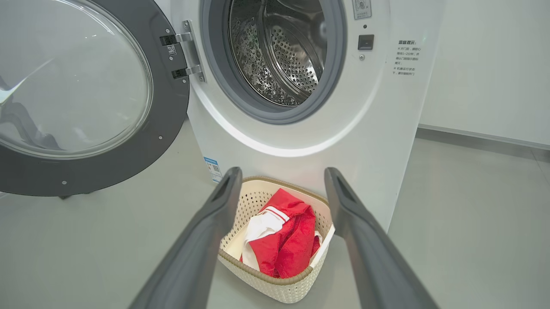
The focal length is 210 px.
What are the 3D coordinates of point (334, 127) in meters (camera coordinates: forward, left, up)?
(0.441, -0.125, 0.093)

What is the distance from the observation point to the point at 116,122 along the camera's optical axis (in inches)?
17.58

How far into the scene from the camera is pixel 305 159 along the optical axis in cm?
50.1

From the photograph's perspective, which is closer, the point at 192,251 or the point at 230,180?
the point at 192,251

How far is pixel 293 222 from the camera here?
1.704 ft

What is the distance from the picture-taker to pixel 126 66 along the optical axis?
425mm

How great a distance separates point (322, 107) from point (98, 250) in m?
0.82

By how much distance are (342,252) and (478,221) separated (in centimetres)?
41.4

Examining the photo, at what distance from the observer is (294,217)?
527mm

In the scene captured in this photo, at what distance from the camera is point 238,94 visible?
0.51 meters

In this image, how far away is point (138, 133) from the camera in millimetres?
486

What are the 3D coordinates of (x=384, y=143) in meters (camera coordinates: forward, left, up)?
(0.391, -0.203, 0.053)

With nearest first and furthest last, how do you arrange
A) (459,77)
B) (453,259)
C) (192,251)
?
(192,251) → (453,259) → (459,77)

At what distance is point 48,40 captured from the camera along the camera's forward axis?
0.33 m

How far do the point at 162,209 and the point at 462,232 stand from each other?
985mm

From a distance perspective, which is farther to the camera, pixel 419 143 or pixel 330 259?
pixel 419 143

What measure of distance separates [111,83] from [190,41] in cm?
20.1

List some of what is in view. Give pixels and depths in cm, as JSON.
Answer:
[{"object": "washing machine", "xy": [378, 125], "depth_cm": 37.8}]
